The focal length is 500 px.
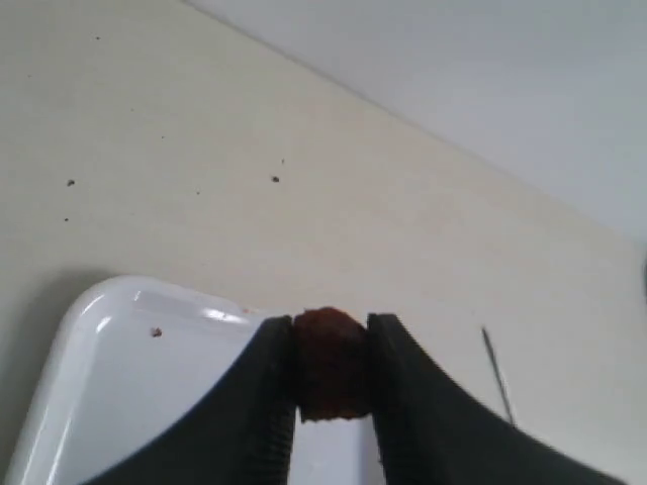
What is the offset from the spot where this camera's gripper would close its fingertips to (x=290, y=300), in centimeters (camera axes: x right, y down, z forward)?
(-2.0, 1.7, 18.4)

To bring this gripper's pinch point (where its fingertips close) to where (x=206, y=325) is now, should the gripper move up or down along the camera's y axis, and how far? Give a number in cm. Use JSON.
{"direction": "down", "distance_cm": 2.4}

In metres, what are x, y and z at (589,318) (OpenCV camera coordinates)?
(0.278, 0.102, 0.521)

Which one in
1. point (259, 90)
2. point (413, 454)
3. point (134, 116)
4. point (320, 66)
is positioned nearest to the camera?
point (413, 454)

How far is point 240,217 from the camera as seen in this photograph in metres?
0.30

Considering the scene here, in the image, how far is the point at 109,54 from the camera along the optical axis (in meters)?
0.29

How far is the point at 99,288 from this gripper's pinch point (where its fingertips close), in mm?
153

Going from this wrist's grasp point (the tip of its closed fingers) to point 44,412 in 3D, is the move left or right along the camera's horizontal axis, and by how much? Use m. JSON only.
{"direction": "left", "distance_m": 0.113}

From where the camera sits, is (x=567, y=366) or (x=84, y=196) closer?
(x=84, y=196)

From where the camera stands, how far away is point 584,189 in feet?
1.90

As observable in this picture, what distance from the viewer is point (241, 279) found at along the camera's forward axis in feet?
0.95

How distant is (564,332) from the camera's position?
0.48 m

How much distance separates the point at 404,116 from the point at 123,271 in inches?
11.68

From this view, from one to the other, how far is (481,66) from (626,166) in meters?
0.24

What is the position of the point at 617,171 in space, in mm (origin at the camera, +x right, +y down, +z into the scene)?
(321, -53, 546)

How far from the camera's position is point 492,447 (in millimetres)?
65

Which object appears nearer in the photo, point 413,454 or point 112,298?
point 413,454

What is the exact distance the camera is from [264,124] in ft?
1.14

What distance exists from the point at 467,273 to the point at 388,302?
10.4 cm

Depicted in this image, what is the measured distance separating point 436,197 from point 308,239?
156 millimetres

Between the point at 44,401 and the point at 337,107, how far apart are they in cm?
28.7

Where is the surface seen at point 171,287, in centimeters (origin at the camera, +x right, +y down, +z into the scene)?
(-7.7, 3.5, 25.6)

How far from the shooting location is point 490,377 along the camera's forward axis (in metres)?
0.39

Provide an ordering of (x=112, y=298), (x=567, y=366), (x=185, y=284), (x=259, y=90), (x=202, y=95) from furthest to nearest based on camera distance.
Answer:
(x=567, y=366) > (x=259, y=90) > (x=202, y=95) > (x=185, y=284) > (x=112, y=298)

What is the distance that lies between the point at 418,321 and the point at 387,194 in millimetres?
103

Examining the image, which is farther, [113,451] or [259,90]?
[259,90]

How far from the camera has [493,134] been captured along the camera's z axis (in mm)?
489
